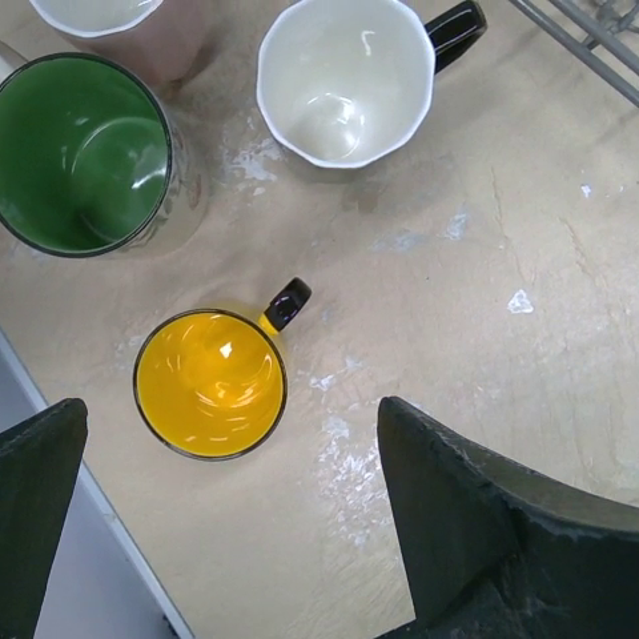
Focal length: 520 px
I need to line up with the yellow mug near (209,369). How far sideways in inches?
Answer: left: 1.0 inches
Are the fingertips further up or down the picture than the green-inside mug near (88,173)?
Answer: down
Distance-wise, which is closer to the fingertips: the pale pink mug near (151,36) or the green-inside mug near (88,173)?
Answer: the pale pink mug
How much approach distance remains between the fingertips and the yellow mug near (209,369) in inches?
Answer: ~5.7 inches
